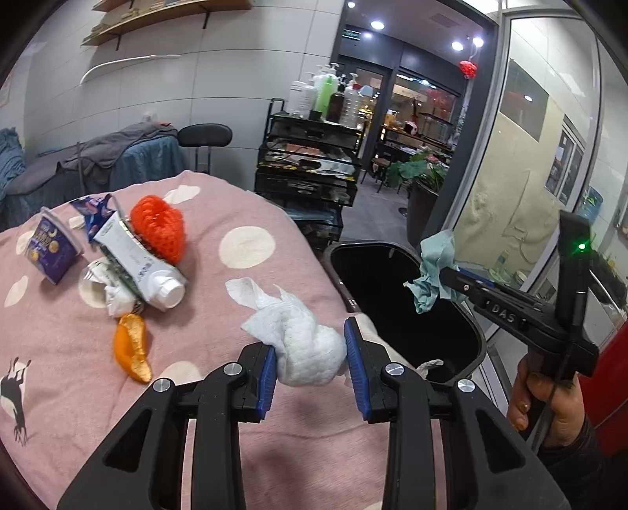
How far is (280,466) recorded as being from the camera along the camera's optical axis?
99 millimetres

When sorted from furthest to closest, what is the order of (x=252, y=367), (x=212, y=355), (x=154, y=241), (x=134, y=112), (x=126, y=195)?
(x=134, y=112) → (x=126, y=195) → (x=154, y=241) → (x=212, y=355) → (x=252, y=367)

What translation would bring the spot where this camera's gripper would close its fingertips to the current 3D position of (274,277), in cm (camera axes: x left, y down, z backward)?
(4.1, -2.0, -11.5)

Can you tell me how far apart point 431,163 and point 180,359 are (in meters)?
2.526

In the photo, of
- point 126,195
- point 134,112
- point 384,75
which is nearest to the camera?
point 126,195

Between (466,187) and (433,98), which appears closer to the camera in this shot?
(466,187)

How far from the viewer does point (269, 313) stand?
108mm

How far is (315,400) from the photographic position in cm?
14.4

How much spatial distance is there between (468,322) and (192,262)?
424 mm

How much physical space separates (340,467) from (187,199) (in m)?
0.374

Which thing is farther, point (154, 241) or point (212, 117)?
point (212, 117)

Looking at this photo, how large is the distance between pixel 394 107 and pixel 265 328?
184.90 inches

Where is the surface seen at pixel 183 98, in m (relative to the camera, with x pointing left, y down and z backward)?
(0.764, -0.952, -0.995)

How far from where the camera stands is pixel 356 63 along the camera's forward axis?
3099mm

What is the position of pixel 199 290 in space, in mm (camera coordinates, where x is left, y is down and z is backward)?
(124, 29, -237)

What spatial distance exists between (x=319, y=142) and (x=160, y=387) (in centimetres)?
85.5

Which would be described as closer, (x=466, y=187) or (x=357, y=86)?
(x=357, y=86)

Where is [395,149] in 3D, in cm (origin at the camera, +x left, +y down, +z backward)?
(-129.4, -184.0, -345.5)

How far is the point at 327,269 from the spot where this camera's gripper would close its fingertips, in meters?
0.234

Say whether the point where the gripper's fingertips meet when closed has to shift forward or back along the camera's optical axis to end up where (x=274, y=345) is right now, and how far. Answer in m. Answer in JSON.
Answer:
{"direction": "back", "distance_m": 0.033}

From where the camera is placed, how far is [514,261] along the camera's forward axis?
1.732 meters

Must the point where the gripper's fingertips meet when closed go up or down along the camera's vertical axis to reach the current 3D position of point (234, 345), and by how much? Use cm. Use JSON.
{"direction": "down", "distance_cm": 2.8}

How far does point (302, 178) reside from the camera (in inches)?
28.74

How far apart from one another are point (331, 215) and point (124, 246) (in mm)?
784

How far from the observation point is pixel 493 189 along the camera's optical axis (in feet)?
4.353

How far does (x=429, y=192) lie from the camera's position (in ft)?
5.920

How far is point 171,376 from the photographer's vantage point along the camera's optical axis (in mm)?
149
